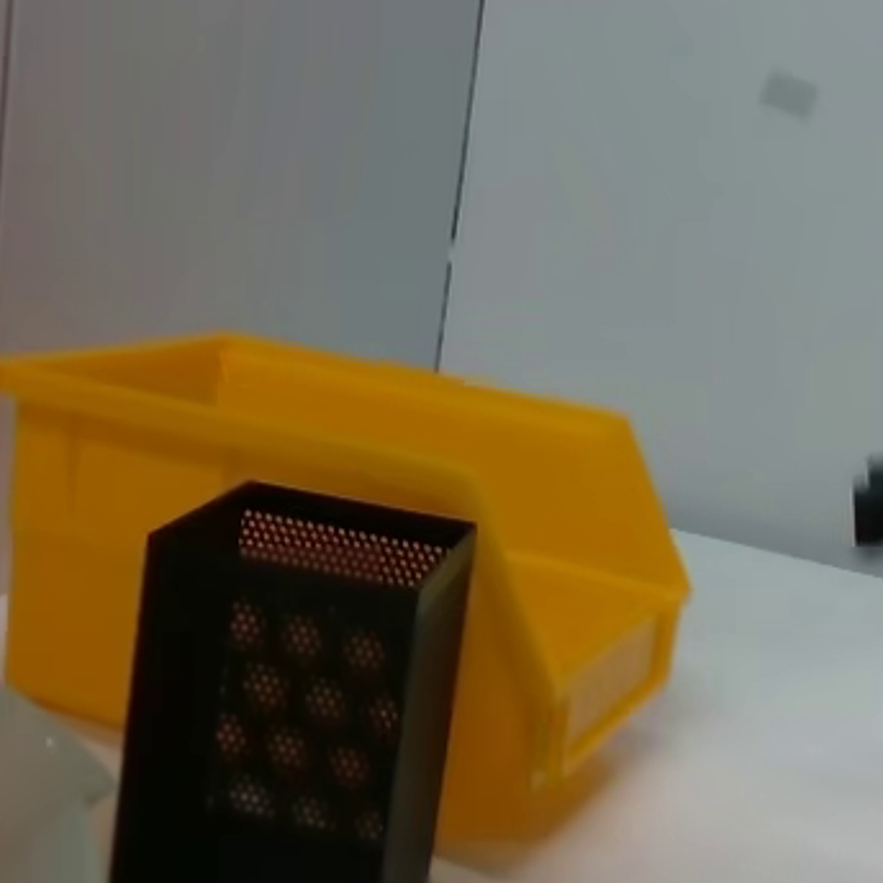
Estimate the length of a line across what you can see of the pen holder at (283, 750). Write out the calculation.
Actual size ≈ 8.9 cm
Edges: (129, 712), (446, 747)
Size in pixels = √((446 - 129)² + (747 - 712)²) = 319 px
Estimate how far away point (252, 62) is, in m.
0.759
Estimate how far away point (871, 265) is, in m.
0.911
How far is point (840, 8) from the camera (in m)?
0.904
